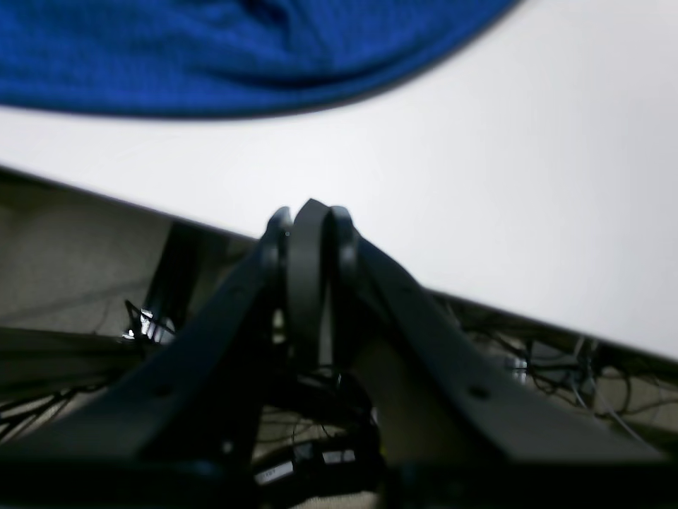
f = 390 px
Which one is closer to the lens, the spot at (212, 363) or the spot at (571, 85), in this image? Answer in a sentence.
The spot at (212, 363) is in front.

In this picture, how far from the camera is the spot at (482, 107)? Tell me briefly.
Somewhere near 0.225 m.

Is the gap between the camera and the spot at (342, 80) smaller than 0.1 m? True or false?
false

